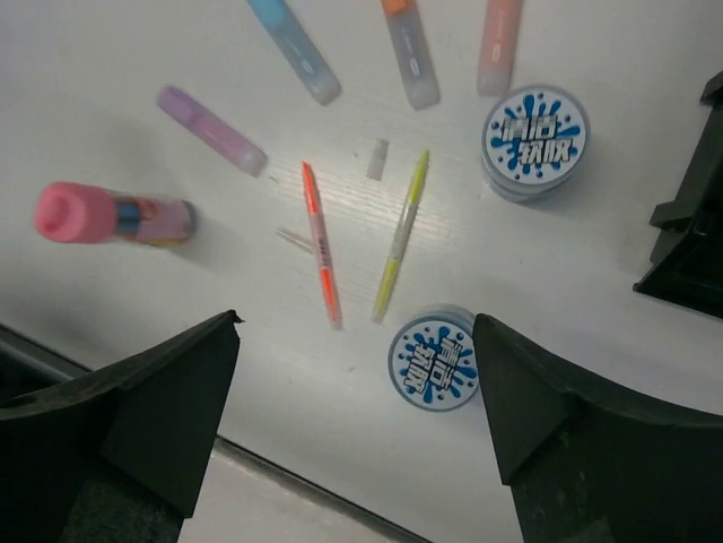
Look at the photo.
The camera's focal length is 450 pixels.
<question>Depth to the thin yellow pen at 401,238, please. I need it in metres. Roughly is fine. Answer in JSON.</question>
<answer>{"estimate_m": 0.36}</answer>
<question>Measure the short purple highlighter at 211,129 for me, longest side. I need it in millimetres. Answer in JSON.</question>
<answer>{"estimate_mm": 118}</answer>
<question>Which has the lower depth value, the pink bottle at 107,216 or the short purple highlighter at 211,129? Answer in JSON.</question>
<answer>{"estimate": "pink bottle"}</answer>
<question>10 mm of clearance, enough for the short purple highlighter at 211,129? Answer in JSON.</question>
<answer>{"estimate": false}</answer>
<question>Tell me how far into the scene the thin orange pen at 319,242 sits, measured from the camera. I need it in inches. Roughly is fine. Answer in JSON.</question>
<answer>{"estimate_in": 15}</answer>
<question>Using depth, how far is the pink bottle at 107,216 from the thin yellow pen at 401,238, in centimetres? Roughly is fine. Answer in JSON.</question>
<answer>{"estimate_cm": 22}</answer>
